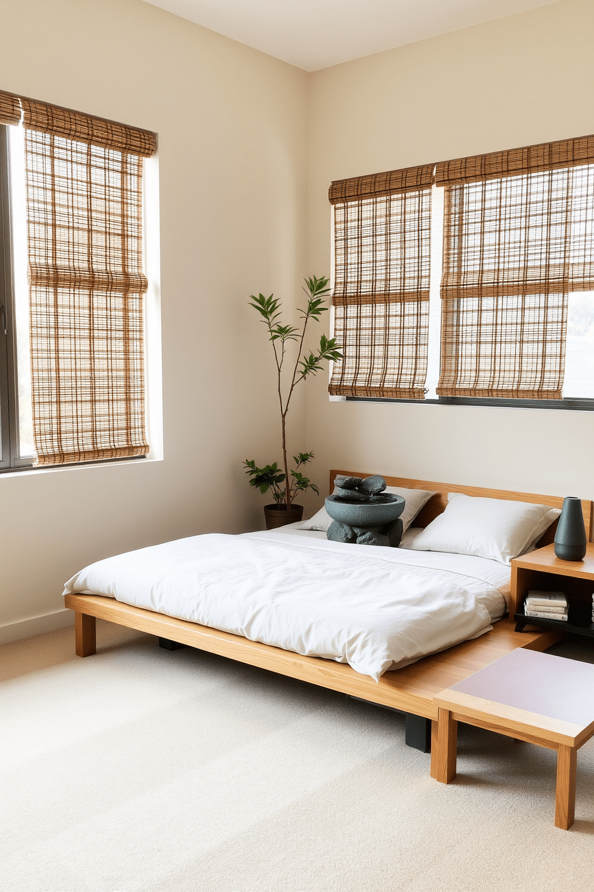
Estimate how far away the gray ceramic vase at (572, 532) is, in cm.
320.1
